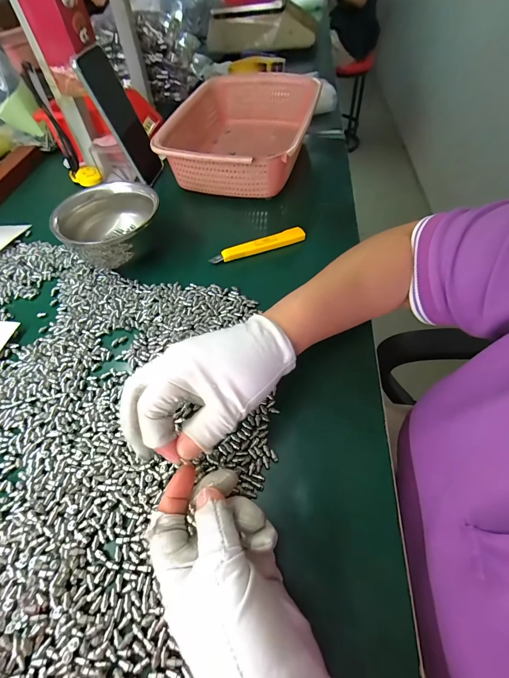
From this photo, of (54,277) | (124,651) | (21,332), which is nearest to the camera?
(124,651)

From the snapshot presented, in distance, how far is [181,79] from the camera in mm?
689

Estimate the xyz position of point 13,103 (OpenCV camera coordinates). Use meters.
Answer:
(-0.424, -0.411, 0.520)

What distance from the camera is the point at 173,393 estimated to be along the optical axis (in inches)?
7.23

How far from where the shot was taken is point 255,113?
0.596 m

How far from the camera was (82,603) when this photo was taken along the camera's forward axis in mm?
184

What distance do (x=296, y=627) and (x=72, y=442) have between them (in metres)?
0.219

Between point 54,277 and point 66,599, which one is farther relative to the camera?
point 54,277

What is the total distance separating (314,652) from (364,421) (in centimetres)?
16.2

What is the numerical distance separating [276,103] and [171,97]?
30.6 cm

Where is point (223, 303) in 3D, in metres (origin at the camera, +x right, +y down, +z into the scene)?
(-0.037, -0.039, 0.342)

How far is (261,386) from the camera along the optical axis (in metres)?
0.200

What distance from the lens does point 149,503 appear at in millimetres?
220

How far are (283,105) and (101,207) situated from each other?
41.8cm

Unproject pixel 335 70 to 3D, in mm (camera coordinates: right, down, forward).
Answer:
(504, -1672, 1948)

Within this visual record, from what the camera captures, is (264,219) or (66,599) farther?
(264,219)

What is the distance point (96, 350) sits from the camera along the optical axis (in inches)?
12.13

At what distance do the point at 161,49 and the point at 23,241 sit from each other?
52.8 cm

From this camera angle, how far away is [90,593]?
0.188 meters

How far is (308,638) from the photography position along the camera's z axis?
5.64 inches

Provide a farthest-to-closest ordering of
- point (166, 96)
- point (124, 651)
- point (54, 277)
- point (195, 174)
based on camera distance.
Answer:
point (166, 96) → point (195, 174) → point (54, 277) → point (124, 651)

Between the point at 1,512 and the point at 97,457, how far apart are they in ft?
0.260

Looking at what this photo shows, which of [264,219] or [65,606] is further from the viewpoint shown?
[264,219]
